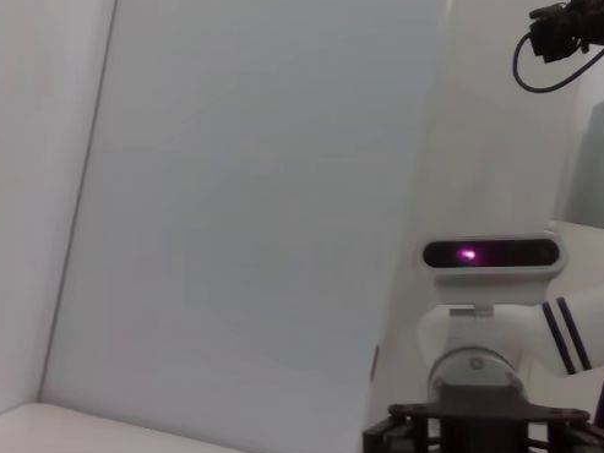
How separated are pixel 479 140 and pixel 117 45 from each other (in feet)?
4.10

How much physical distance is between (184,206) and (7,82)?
0.828ft

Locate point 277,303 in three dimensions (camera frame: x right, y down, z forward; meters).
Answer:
(-0.029, 0.091, 0.888)

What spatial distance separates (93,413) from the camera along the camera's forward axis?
2.986 ft

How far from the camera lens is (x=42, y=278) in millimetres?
852

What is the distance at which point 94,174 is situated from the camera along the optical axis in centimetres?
90.8

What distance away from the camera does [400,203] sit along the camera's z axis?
0.88 m

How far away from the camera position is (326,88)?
0.88 m

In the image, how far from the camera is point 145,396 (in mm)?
905

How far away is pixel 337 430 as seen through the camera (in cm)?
88.2

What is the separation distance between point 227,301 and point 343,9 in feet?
1.23

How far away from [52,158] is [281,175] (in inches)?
10.13

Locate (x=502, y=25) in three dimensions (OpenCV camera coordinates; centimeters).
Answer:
(52.7, -53.0, 195.7)

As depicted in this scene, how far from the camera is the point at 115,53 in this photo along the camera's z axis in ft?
2.98

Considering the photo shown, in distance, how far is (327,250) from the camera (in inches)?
34.74

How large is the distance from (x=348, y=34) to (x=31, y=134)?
0.37 meters

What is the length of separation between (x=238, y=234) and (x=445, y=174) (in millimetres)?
1140

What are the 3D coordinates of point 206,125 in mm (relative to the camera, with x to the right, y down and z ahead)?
(-115, -122, 898)
